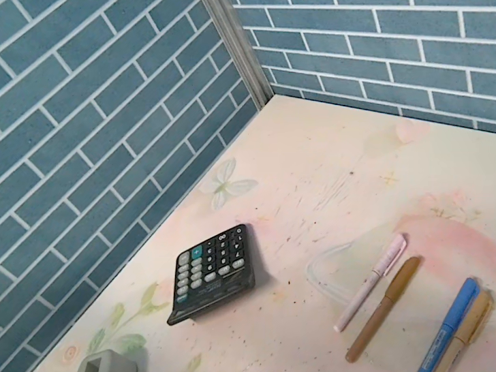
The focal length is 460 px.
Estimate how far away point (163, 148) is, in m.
0.828
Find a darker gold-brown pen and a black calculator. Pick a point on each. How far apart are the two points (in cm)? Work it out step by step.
Darker gold-brown pen: at (414, 261), depth: about 55.1 cm
Black calculator: at (214, 267), depth: about 64.7 cm
Difference across the image: about 25.4 cm
Depth difference = 64.7 - 55.1 = 9.6 cm
Distance = sqrt(difference across the image^2 + depth difference^2) = sqrt(25.4^2 + 9.6^2) = 27.2 cm
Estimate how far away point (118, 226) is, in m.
0.802
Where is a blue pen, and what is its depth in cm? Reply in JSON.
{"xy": [469, 290], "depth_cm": 49.7}
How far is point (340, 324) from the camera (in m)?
0.537
